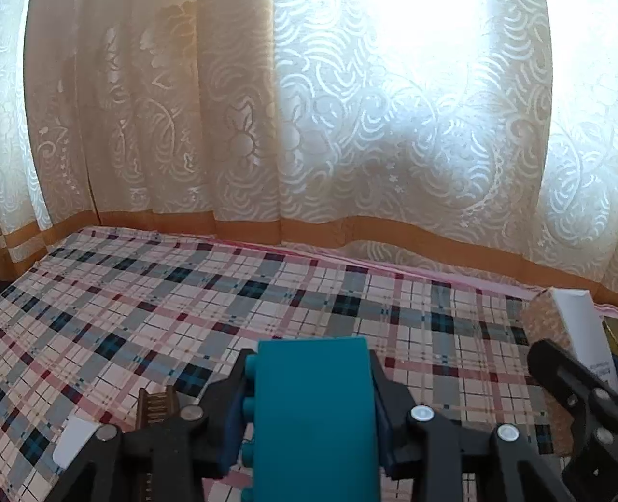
- Can you tell me whether pixel column 512, row 265 or pixel column 67, row 326 is closer to the camera? Format: JSON
- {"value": "pixel column 67, row 326"}
- For this image, is pixel column 461, row 380 less than 370 mm away from the camera? Format: JSON
- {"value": true}
- What's nearer the camera in this picture, pixel column 396, row 303 or pixel column 425, row 376? Format: JSON
- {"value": "pixel column 425, row 376"}
- From this vantage point, how far off is pixel column 300, row 61 in mm? Format: JSON
- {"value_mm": 218}
- How far into the scene is pixel column 100, row 357, counting from the camera in mm? Format: JSON
- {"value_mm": 176}
